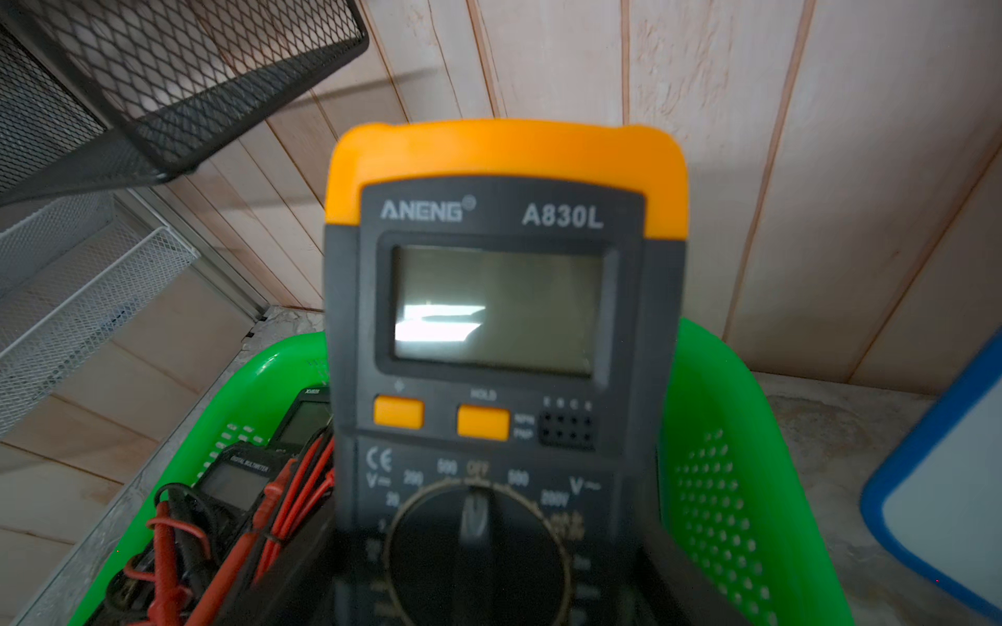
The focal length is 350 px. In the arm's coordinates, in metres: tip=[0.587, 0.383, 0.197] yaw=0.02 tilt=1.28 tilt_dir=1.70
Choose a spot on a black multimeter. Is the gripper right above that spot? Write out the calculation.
Black multimeter: at (506, 249)
Spot straight below the gripper: (484, 508)
Offset right in the picture ≈ 0.025 m
Offset up in the picture ≈ 0.020 m
Picture right, in the arm's axes = (cos(yaw), sin(yaw)) = (cos(0.02), sin(0.02)) = (1.000, 0.020)
Picture up, in the arm's axes = (-sin(yaw), cos(yaw)) = (-0.020, 1.000)
Move = offset right × picture right + offset up × picture up = 0.025 × (1.000, 0.020) + 0.020 × (-0.020, 1.000) = (0.025, 0.021) m
Target = tip + move = (0.587, 0.383) + (0.025, 0.021) = (0.612, 0.404) m
Distance to move = √(0.025² + 0.021²) = 0.033 m
Lined up (within 0.02 m)? 0.033 ≥ 0.02, so no
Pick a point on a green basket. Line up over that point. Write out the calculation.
Green basket: at (736, 512)
Spot straight below the gripper: (484, 508)
Offset right in the picture ≈ 0.083 m
Offset up in the picture ≈ 0.020 m
Picture right, in the arm's axes = (cos(yaw), sin(yaw)) = (cos(0.02), sin(0.02)) = (1.000, 0.020)
Picture up, in the arm's axes = (-sin(yaw), cos(yaw)) = (-0.020, 1.000)
Move = offset right × picture right + offset up × picture up = 0.083 × (1.000, 0.020) + 0.020 × (-0.020, 1.000) = (0.083, 0.022) m
Target = tip + move = (0.587, 0.383) + (0.083, 0.022) = (0.670, 0.405) m
Distance to move = √(0.083² + 0.022²) = 0.086 m
Already lined up (within 0.02 m)? 0.086 ≥ 0.02, so no
